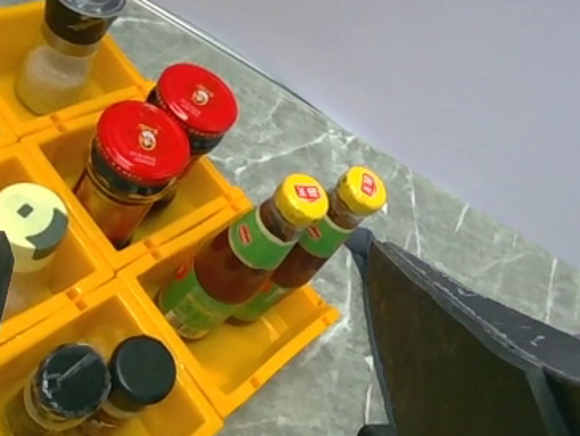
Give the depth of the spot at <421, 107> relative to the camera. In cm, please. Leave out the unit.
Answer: 75.0
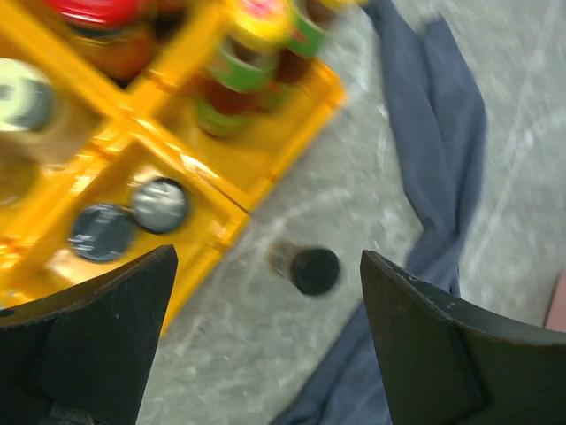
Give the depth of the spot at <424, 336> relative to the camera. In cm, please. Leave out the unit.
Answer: 8.4
